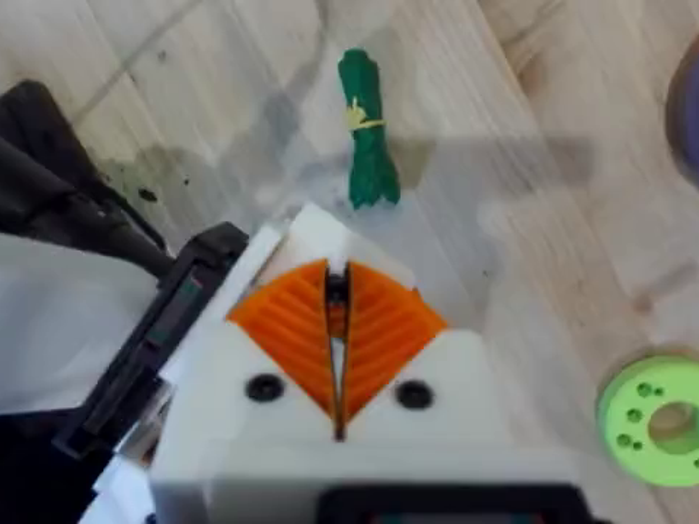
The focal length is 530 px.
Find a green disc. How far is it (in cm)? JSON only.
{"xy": [683, 451], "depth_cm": 35.3}
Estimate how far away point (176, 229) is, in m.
0.393
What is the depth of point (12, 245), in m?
0.169
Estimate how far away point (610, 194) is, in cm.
35.0
